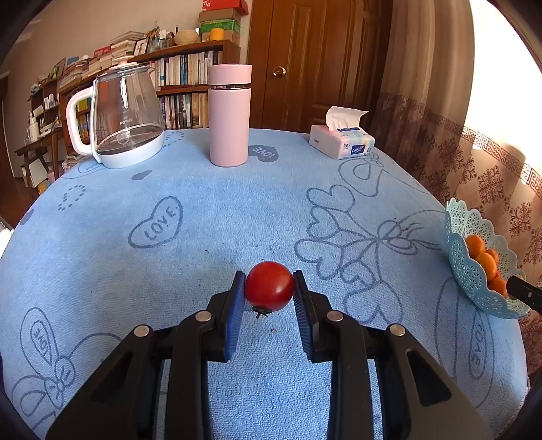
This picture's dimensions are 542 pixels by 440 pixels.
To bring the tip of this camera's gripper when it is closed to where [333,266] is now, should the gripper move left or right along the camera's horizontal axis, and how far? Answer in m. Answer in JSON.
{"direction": "right", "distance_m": 0.061}

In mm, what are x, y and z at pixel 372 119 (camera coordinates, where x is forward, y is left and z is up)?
(948, -575, 575)

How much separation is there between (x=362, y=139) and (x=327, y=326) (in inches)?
16.40

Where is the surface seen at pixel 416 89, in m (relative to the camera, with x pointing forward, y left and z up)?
(0.585, -0.638, 0.576)

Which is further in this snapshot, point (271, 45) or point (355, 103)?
point (355, 103)

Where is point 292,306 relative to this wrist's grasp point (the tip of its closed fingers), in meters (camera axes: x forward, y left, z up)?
(0.023, -0.019, -0.030)

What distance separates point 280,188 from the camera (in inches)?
10.82

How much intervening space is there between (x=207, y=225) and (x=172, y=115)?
117.5 cm

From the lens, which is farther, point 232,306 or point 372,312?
point 372,312

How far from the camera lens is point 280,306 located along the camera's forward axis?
10.9 centimetres

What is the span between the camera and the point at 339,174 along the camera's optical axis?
1.071 ft

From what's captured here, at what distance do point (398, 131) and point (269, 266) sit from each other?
3.201ft

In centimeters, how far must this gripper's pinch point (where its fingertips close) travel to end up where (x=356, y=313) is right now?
8.4

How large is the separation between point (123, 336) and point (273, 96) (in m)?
1.292

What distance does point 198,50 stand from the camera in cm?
78.2

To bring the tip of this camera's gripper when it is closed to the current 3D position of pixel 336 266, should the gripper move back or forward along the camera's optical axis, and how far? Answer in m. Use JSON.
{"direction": "forward", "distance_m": 0.055}

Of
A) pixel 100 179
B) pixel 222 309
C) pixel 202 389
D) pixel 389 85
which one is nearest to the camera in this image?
pixel 202 389

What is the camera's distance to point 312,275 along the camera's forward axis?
0.176 metres

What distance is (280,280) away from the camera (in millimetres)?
109

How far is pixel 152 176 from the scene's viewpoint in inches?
10.66

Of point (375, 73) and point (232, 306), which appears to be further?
point (375, 73)

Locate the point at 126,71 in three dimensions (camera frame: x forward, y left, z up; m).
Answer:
(0.214, 0.236, 0.252)

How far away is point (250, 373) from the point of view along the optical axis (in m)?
0.110

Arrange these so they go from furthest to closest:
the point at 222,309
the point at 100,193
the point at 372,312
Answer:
the point at 100,193, the point at 372,312, the point at 222,309

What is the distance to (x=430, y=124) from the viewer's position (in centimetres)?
64.5

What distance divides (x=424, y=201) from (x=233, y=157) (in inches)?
13.55

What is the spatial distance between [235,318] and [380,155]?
50.7 cm
